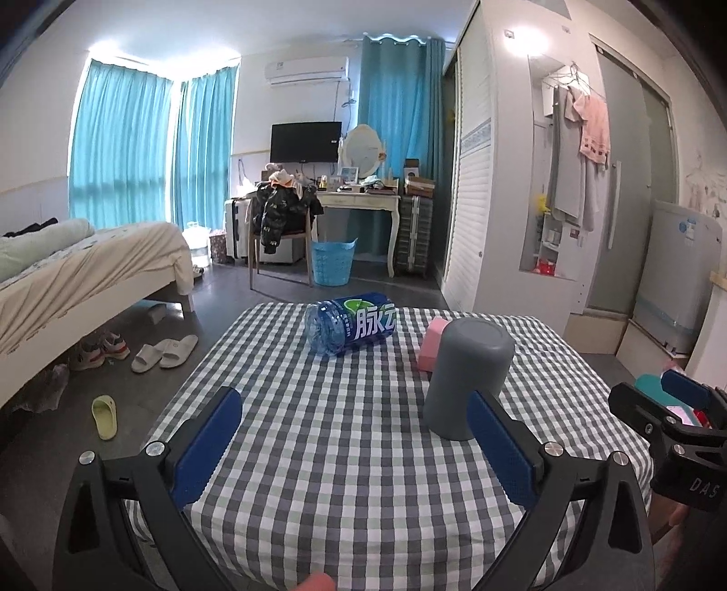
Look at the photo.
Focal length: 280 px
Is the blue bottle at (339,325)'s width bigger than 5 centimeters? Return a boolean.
True
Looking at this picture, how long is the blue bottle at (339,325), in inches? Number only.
4.8
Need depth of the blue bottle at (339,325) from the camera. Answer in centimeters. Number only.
33.4
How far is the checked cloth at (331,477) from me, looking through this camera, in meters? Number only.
0.198
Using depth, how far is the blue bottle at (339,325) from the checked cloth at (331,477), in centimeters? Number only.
18.0
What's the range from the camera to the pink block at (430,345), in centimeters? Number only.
31.3
